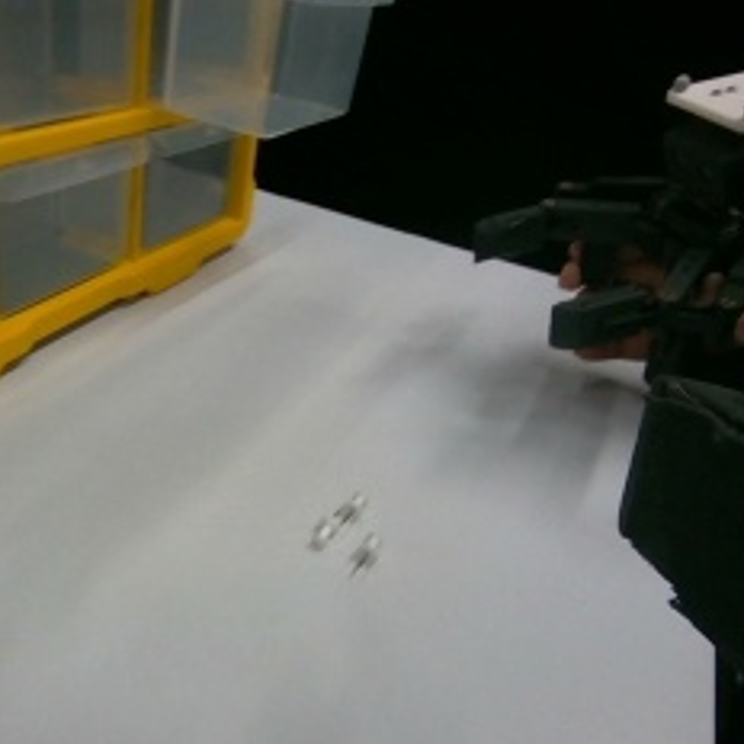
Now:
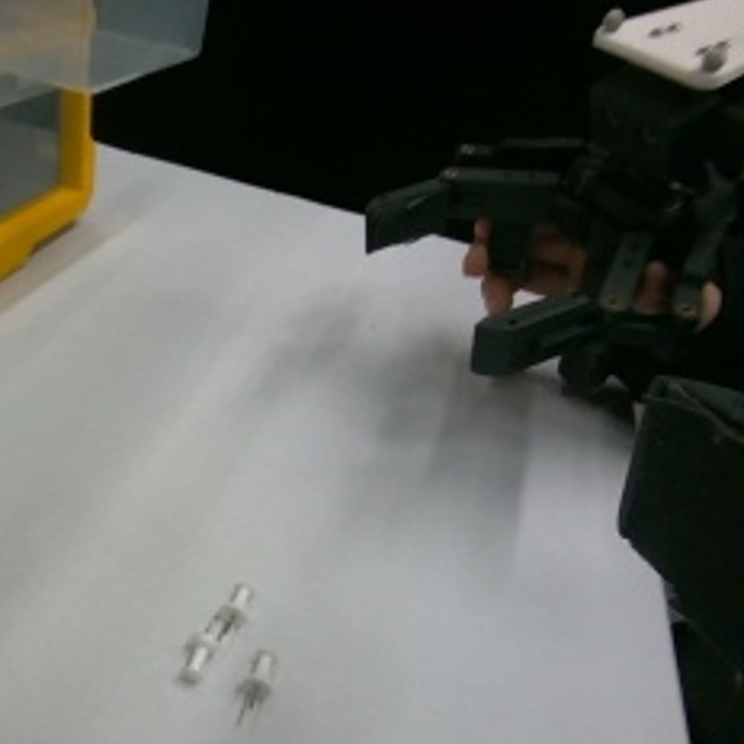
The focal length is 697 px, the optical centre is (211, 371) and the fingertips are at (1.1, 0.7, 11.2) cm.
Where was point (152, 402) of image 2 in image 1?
[292, 374]
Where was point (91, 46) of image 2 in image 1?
[264, 105]
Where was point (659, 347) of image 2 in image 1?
[707, 334]
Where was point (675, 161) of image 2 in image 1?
[733, 193]
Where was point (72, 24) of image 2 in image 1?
[249, 89]
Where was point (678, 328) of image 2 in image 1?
[721, 317]
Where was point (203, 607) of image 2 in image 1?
[328, 506]
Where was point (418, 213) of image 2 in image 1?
[519, 231]
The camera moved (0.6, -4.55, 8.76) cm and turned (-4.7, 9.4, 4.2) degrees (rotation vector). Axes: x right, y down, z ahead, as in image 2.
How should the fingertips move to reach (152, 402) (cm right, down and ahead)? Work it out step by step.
In image 1: (292, 374)
Lens distortion: small
Corrected for the turn = (292, 374) rotated by (4.7, -9.4, -4.2) degrees = (175, 315)
Disparity in y = 315 - 402 = -87 px
Pixels from centre = 315 - 371 = -56 px
Depth = (focal length × move down - pixels from centre × move ahead) / disparity = (697 × (-4.55) - (-56) × 8.76) / (-87) = (-3171.35 - (-490.56)) / (-87) = -2680.79 / (-87) = 30.8 cm
Right of the camera = (x - centre x) × depth / focal length = (152 - 211) × 30.8 / 697 = -2.6 cm
Down from the camera = (y - centre y) × depth / focal length = (402 - 371) × 30.8 / 697 = 1.4 cm
From the fingertips = (right, down, depth) - fingertips = (-2.6, 1.4, 30.8) - (1.1, 0.7, 11.2) = (-3.7, 0.7, 19.6) cm
Between the fingers? no
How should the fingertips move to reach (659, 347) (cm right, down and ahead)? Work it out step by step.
In image 1: (707, 334)
Lens distortion: small
Corrected for the turn = (707, 334) rotated by (4.7, -9.4, -4.2) degrees = (550, 253)
Disparity in x = 550 - 659 = -109 px
Pixels from centre = 550 - 211 = 339 px
Depth = (focal length × move right - pixels from centre × move ahead) / disparity = (697 × 0.6 - 339 × 8.76) / (-109) = (418.2 - 2969.64) / (-109) = -2551.44 / (-109) = 23.4 cm
Right of the camera ≈ 15.2 cm
Down from the camera ≈ -0.8 cm
From the fingertips = (right, down, depth) - fingertips = (15.2, -0.8, 23.4) - (1.1, 0.7, 11.2) = (14.1, -1.5, 12.2) cm
Between the fingers? no
